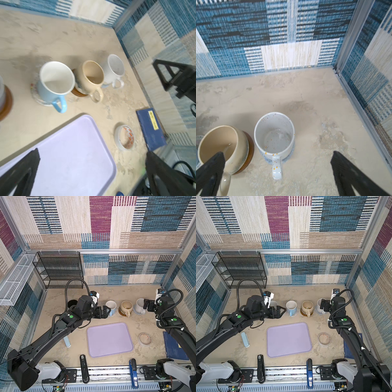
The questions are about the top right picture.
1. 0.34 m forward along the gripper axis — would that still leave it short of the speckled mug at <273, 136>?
no
